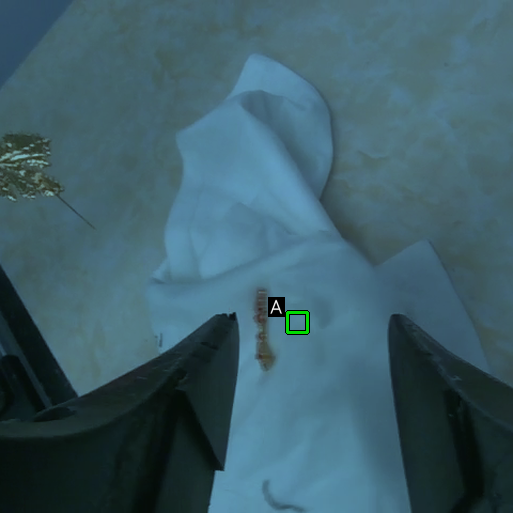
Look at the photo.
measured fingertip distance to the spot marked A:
10.8 cm
